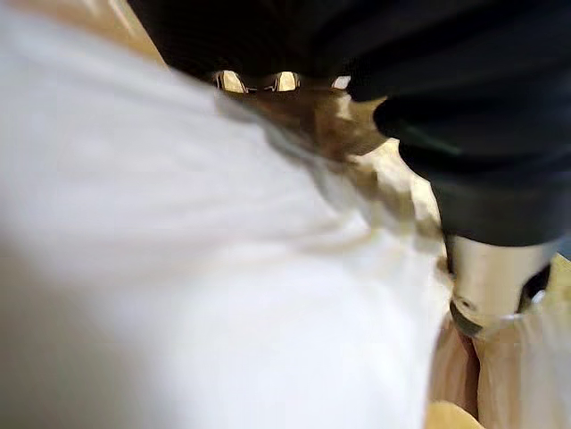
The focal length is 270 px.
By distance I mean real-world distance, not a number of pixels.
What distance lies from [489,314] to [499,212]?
8.2cm

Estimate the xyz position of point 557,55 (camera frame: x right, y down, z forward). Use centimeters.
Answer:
(6.0, -3.8, 6.0)

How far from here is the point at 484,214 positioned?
0.348ft

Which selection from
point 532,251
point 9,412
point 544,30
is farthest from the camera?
point 532,251

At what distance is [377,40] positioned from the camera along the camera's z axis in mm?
85

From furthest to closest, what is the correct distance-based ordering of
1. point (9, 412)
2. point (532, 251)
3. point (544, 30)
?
point (532, 251) > point (9, 412) > point (544, 30)

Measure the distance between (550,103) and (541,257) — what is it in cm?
7.9

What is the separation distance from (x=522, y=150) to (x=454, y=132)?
19mm

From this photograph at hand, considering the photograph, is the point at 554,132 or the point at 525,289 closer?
the point at 554,132

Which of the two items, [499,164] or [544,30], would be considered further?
[499,164]

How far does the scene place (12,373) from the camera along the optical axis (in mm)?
87

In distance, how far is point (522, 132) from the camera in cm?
7.5

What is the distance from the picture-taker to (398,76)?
0.081 m

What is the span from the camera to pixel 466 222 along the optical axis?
115mm

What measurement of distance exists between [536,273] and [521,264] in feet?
0.052

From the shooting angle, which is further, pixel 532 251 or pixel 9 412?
pixel 532 251

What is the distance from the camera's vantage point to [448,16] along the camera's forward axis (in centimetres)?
6.8

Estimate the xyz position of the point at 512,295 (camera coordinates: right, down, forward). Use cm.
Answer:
(11.3, 3.7, 13.9)

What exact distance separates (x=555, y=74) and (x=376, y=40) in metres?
0.048

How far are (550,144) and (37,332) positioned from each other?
175mm

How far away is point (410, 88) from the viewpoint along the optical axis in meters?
0.081

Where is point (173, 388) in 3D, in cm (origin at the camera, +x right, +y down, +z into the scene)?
(-4.4, 6.1, 10.0)

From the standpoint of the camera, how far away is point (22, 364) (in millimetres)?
89
